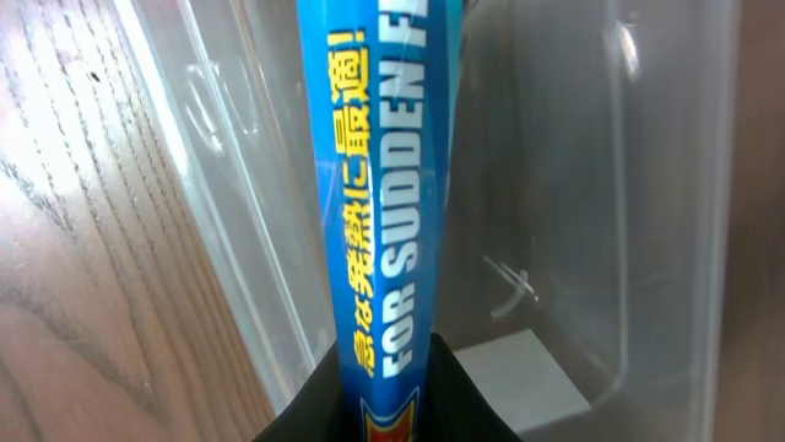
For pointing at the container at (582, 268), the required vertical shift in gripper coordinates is down.
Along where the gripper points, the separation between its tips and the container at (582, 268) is 126 mm.
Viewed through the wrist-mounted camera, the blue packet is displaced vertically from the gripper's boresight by 34 mm up.
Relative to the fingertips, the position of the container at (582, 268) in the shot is higher.
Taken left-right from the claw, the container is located 111 mm to the right.
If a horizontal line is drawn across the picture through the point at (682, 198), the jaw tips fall below it.
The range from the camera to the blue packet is 58 mm.
